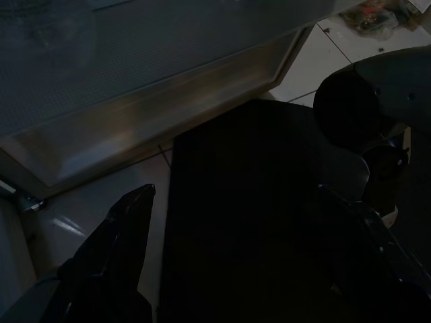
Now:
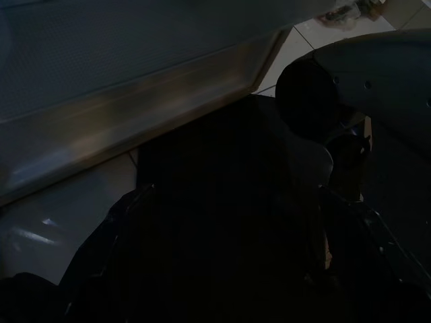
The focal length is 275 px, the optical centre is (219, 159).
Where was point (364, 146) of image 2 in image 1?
[402, 158]
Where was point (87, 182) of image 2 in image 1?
[124, 179]
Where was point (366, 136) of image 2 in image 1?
[404, 148]
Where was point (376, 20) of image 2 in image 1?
[415, 30]
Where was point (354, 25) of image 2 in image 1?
[391, 35]
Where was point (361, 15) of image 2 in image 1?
[398, 25]
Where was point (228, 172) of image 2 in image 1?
[258, 177]
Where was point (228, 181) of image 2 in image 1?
[257, 186]
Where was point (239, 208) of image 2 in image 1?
[267, 214]
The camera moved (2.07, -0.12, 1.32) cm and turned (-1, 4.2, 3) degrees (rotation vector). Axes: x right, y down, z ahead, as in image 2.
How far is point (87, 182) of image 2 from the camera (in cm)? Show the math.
Match in image 1: (124, 179)
Lens distortion: small
Corrected for the turn = (124, 179) rotated by (1, -4.2, -3) degrees = (102, 180)
Shift in x = 102 - 87 = 15 px
Pixels from centre = 102 - 219 = -117 px
Depth = (focal length · move right - pixels from centre · move ahead) / shift = (275 · 2.07 - (-117) · 1.32) / 15 = (569.25 - (-154.44)) / 15 = 723.69 / 15 = 48.2 cm
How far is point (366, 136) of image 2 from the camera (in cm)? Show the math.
Match in image 1: (404, 148)
Lens distortion: small
Corrected for the turn = (404, 148) rotated by (1, -4.2, -3) degrees = (375, 135)
Shift in x = 375 - 366 = 9 px, too small to triangulate
Depth ≈ 32.3 cm
